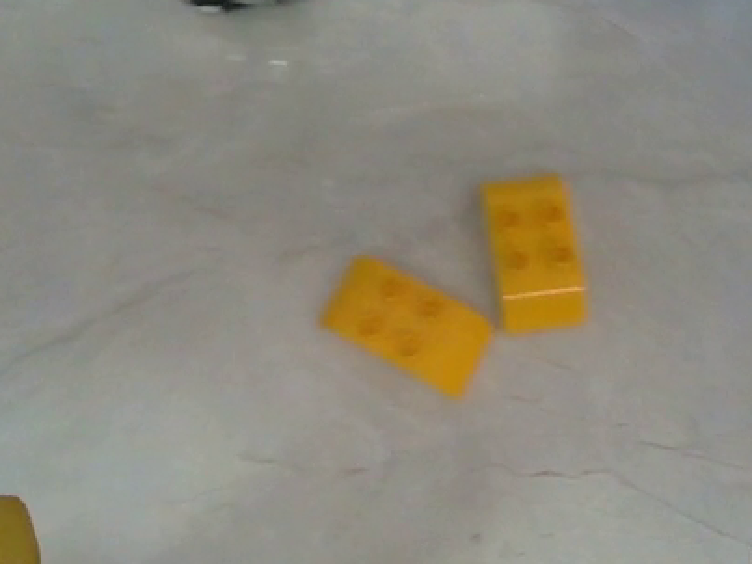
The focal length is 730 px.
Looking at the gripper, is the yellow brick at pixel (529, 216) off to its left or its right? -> right
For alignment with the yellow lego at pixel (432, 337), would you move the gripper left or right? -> right
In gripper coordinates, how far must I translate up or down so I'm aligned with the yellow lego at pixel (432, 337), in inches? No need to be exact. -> 3 down
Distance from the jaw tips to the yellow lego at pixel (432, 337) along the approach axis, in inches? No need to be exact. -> 6
